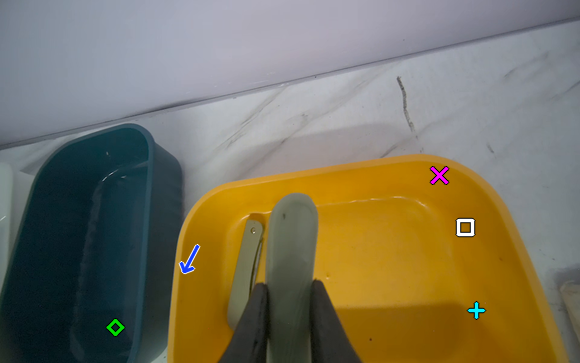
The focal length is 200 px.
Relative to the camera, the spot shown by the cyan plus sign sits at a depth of 160 millimeters.
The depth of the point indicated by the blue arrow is 175 millimeters.
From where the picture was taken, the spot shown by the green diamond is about 235 millimeters away.
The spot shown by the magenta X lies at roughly 164 millimeters from the camera.
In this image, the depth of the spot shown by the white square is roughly 162 millimeters.
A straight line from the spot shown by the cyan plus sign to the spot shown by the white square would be 62 millimeters long.
